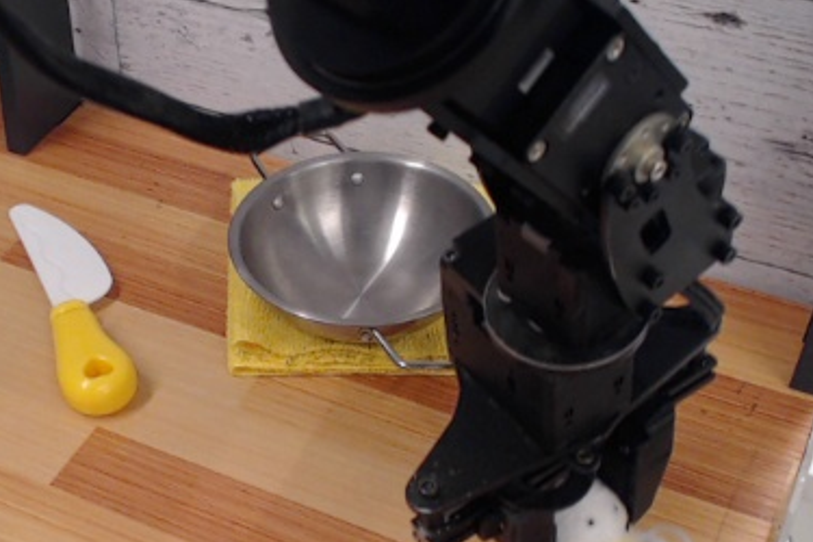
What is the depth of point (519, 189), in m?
0.299
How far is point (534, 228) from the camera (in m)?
0.292
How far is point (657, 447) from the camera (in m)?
0.375
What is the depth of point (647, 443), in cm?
36.9
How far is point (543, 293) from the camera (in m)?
0.305
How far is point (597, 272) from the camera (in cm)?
28.9
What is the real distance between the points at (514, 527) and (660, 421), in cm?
5.2
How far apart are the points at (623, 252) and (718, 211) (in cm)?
3.3
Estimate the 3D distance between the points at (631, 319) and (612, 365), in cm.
1.2
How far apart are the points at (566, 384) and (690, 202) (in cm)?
6.2
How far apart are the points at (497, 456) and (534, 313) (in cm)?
5.1
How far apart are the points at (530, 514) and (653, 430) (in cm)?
4.4
